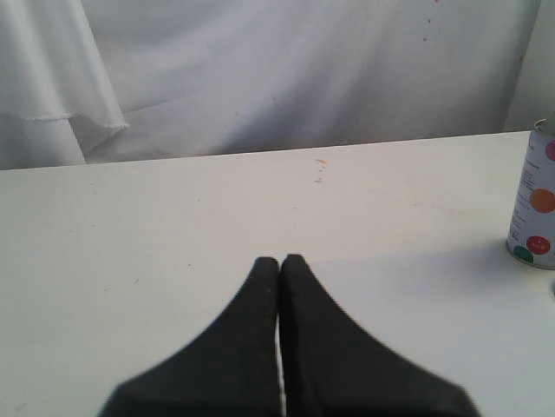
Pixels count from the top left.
**Question:** Compare the depth of the can @ (538, 204) and the spot at pixel (153, 147). Which is farther?
**Answer:** the spot at pixel (153, 147)

**Question:** Guess how far the spot at pixel (46, 185) is from the lens.
**Answer:** 65.0 cm

**Question:** What's the difference between how far the spot at pixel (371, 114) is and how far the spot at pixel (320, 348) is from the camera?
**Answer:** 78.5 cm

**Question:** I want to know how far the spot at pixel (232, 128) is from the camera.
**Answer:** 83.1 cm

**Question:** How far is the can @ (538, 204) to the spot at pixel (39, 270)?
**Answer:** 50.6 cm

